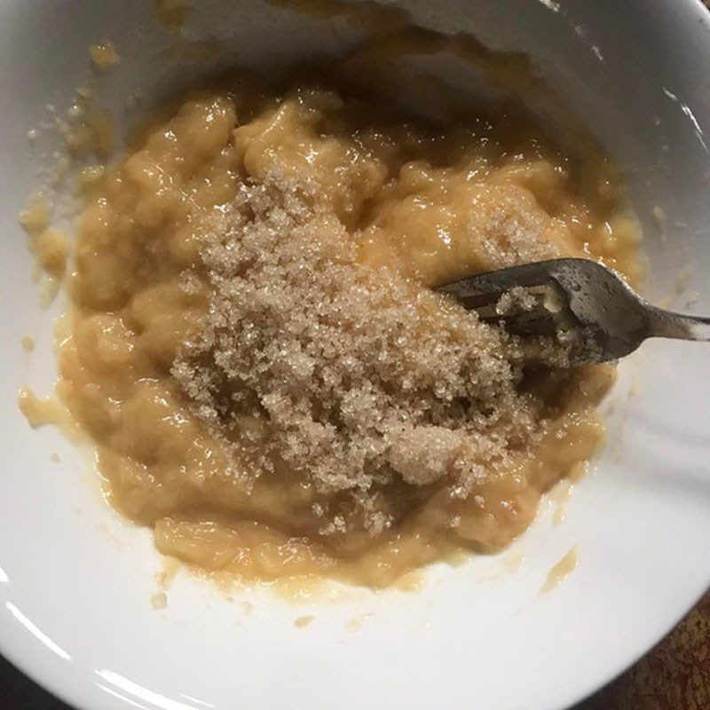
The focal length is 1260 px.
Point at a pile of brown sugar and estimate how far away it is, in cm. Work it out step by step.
Position in the image: (343, 362)
Edge pixels: (201, 258), (494, 474)
Span in pixels = sqrt((494 - 201)^2 + (474 - 258)^2) = 364 px
Real span: about 9.4 cm
Depth = focal length * real span / span in pixels = 1260 * 9.4 / 364 = 32.5 cm
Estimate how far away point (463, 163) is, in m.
0.338
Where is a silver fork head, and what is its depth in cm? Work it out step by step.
Position in the image: (562, 304)
Edge pixels: (441, 287), (652, 324)
Span in pixels = sqrt((652 - 441)^2 + (324 - 287)^2) = 214 px
Real span: about 5.3 cm
Depth = focal length * real span / span in pixels = 1260 * 5.3 / 214 = 31.2 cm
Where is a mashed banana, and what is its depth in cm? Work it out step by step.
Position in the image: (329, 335)
Edge pixels: (63, 366), (631, 277)
Span in pixels = sqrt((631 - 63)^2 + (366 - 277)^2) = 575 px
Real span: about 15.1 cm
Depth = focal length * real span / span in pixels = 1260 * 15.1 / 575 = 33.1 cm
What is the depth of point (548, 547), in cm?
32.6
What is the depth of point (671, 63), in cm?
29.7
